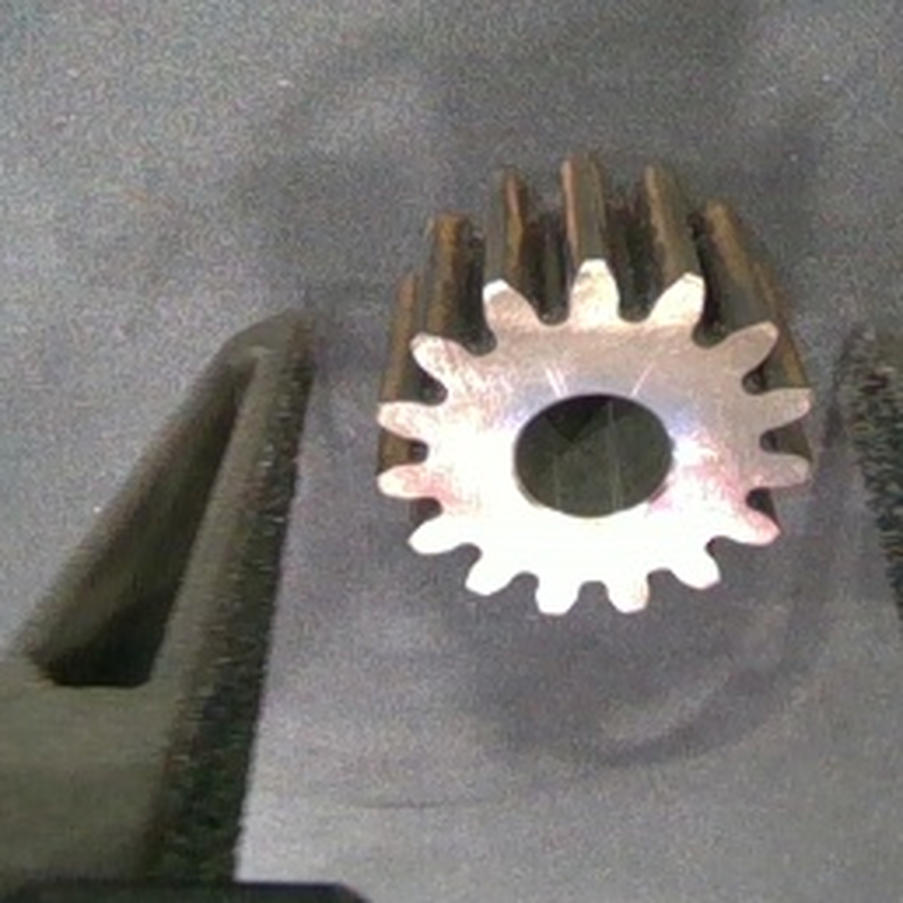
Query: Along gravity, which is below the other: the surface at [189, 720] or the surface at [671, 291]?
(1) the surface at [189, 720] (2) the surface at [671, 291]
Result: 2
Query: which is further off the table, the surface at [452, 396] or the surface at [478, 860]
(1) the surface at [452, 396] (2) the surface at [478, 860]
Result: 1
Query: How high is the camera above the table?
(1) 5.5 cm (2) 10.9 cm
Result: 2
